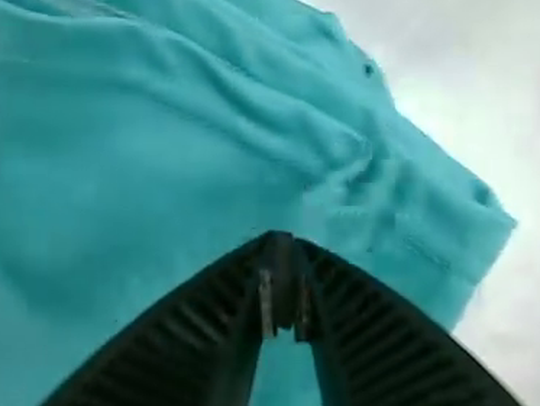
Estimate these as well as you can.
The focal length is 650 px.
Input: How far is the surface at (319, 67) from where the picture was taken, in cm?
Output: 17.3 centimeters
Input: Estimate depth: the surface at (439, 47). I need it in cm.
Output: 17.9 centimeters
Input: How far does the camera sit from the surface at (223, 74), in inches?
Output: 6.8 inches
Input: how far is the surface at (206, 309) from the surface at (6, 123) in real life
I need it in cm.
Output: 10.7 centimeters
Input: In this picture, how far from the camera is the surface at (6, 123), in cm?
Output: 18.7 centimeters
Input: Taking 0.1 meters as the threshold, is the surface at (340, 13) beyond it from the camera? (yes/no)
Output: yes
